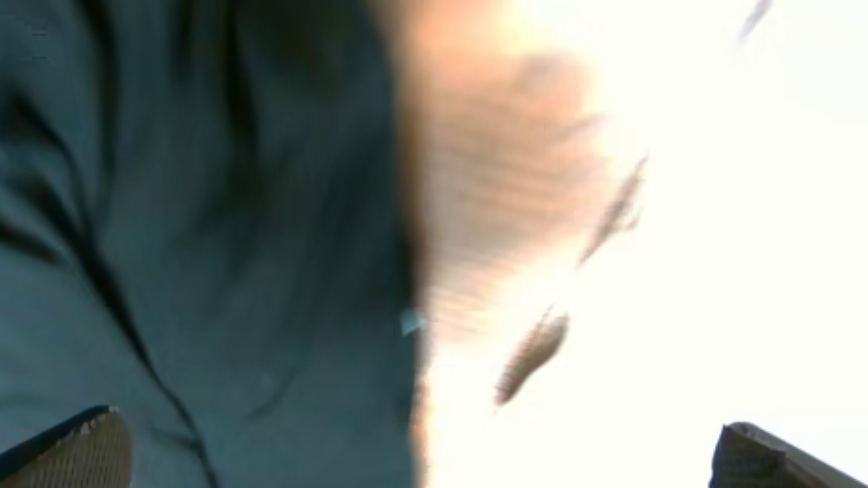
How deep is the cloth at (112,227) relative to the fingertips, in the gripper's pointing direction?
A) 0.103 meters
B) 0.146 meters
A
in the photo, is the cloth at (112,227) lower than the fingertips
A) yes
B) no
B
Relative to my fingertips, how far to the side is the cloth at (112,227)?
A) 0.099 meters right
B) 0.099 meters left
B
